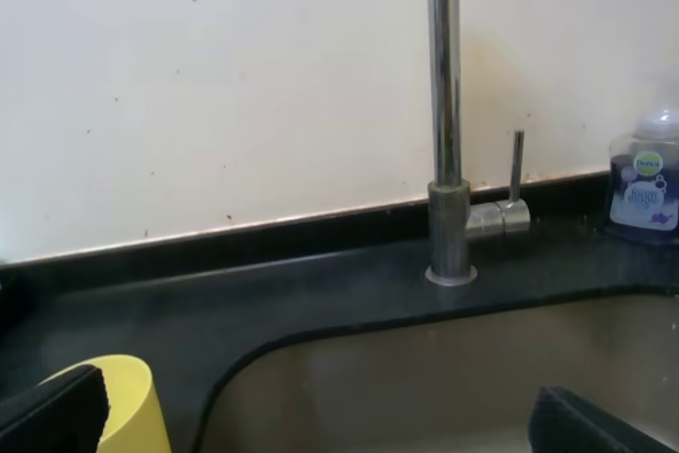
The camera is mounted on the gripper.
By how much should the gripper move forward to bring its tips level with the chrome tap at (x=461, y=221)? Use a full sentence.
The along-axis distance from the fingertips to the chrome tap at (x=461, y=221) works out to 28.8 centimeters.
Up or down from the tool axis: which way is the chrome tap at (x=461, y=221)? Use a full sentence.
In the end effector's frame, the vertical direction toward the chrome tap at (x=461, y=221) is down.
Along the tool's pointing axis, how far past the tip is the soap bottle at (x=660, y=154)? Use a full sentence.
The forward distance from the fingertips along the approach axis to the soap bottle at (x=660, y=154) is 32.2 centimeters.
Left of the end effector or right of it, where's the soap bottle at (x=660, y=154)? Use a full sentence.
Relative to the gripper, the soap bottle at (x=660, y=154) is on the right.
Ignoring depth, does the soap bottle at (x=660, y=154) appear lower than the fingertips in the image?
No.
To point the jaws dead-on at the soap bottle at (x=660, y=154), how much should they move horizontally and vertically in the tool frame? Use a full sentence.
The in-plane displacement from the gripper axis to the soap bottle at (x=660, y=154) amounts to 30.4 centimeters right and 3.8 centimeters down.
